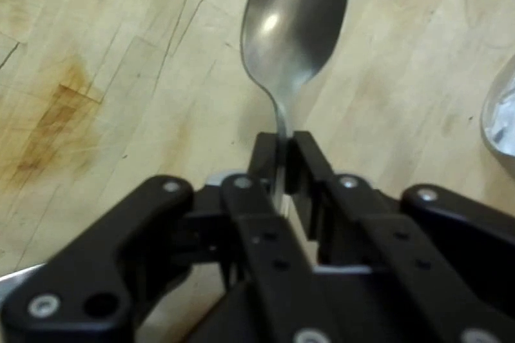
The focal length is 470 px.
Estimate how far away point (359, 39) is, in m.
0.288
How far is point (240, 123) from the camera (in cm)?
27.5
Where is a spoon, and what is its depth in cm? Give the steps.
Position in the image: (298, 0)
Endpoints: (240, 49), (318, 72)
Span in the image = √((318 - 240)² + (72 - 49)²) = 81 px
Real span ≈ 2.9 cm
Depth = focal length · real span / span in the image = 470 · 2.9 / 81 = 16.8 cm
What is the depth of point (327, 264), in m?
0.128
